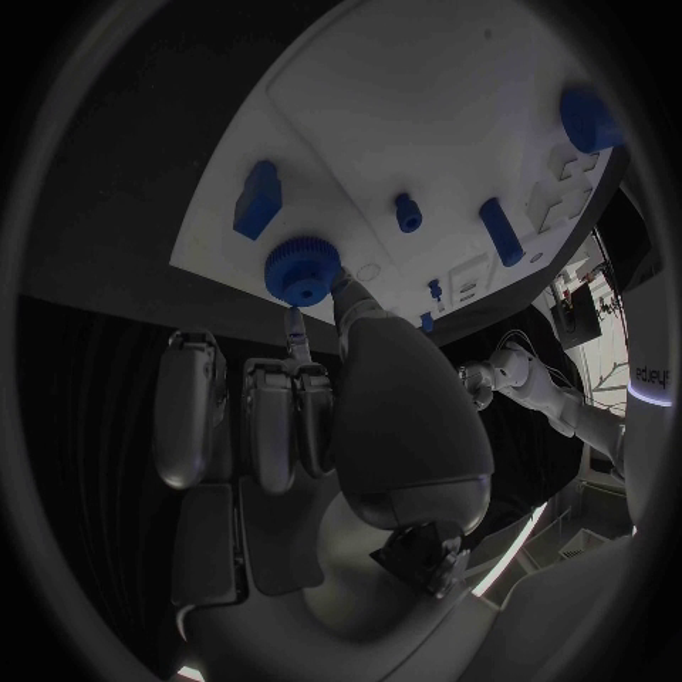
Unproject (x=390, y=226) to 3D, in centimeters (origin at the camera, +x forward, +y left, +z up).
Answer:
(10.8, -3.3, 5.7)

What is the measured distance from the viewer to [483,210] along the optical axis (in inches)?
3.77

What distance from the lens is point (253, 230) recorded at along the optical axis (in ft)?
0.248

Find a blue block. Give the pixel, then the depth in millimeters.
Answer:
[257,196], 63 millimeters

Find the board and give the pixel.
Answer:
(426, 85)

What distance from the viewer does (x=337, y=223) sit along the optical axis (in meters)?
0.116

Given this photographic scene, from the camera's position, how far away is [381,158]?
0.069m

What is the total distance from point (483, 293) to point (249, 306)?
374mm

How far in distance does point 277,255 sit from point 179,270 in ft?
0.271

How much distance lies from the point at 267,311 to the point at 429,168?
7.21 inches

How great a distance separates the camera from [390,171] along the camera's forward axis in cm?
7.5

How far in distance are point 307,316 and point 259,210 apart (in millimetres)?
165

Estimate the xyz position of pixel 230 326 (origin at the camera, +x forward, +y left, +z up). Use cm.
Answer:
(20.9, 12.7, 1.4)

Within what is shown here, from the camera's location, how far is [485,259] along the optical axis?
0.572 feet

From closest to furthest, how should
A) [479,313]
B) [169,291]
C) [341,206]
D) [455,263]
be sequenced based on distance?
[341,206] < [169,291] < [455,263] < [479,313]

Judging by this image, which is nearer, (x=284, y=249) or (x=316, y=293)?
(x=284, y=249)

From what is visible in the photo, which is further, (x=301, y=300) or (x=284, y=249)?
(x=301, y=300)

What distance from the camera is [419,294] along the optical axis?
24.0 cm

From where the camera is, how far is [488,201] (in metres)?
0.092

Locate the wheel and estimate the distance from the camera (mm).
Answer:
(303,269), 127 mm
